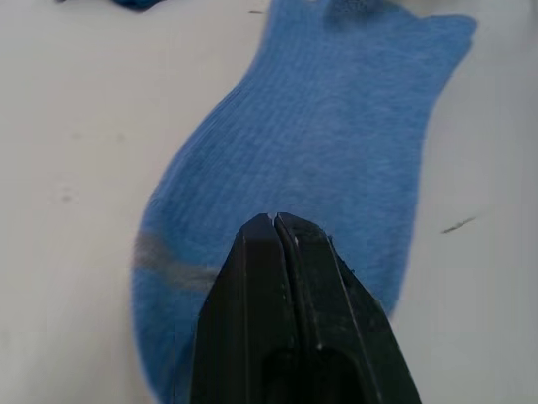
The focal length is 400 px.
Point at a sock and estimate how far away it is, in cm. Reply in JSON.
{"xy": [315, 138], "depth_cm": 14.3}
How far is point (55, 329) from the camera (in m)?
0.10
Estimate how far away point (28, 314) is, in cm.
10.7
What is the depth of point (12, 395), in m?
0.10
